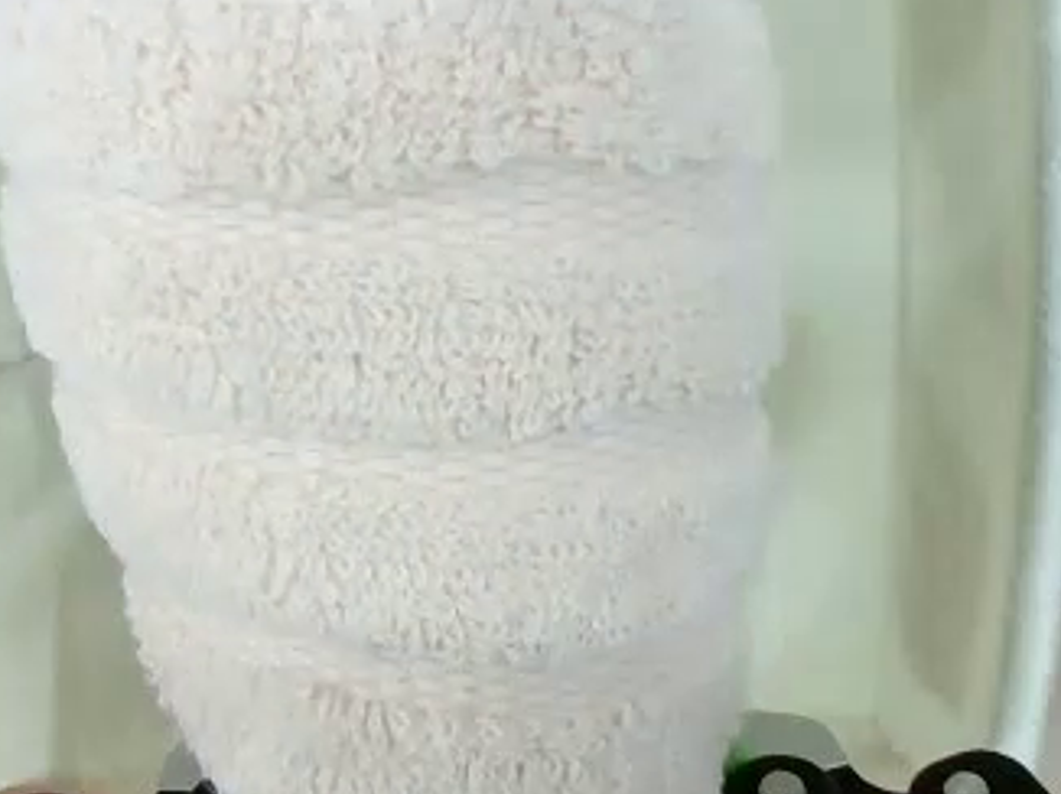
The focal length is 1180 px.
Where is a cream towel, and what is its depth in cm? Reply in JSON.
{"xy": [395, 346], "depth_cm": 8.1}
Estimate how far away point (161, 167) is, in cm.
7.8
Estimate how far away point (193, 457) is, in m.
0.086
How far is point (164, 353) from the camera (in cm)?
8.3
